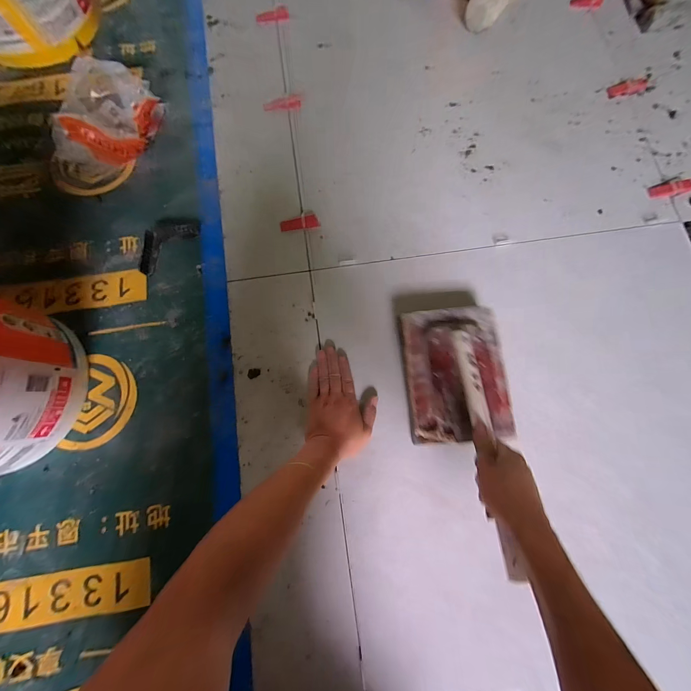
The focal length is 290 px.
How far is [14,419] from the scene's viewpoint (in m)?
0.397

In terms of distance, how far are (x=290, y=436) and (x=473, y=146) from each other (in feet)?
2.263

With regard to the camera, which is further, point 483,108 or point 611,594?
point 483,108

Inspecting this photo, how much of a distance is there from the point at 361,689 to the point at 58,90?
4.171ft

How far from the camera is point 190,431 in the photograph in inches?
19.58

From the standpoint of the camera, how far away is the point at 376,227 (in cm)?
57.0

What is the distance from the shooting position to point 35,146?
61.8cm

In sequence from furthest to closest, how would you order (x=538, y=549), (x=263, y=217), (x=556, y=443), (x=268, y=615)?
(x=263, y=217) > (x=556, y=443) > (x=268, y=615) > (x=538, y=549)

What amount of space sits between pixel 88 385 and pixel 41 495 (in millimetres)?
179

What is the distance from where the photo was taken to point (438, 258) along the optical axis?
21.94 inches

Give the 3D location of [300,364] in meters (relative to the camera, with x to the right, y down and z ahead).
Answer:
(-0.080, 0.034, 0.521)

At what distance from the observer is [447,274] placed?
0.557 metres

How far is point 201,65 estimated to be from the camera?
65.5 cm

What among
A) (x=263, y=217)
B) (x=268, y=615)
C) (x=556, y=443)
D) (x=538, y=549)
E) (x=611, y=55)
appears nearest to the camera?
(x=538, y=549)

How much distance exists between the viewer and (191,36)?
2.221 feet

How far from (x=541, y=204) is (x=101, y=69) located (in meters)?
0.883

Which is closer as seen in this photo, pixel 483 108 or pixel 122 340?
pixel 122 340

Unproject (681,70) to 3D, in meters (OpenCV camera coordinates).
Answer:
(0.745, -0.610, 0.647)

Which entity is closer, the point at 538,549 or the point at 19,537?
the point at 538,549

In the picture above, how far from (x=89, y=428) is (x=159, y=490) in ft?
0.534

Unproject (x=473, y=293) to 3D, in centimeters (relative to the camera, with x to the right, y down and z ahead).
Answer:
(24.2, -9.9, 55.2)

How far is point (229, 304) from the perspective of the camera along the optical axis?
21.34 inches

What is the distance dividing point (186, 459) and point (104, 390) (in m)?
0.191
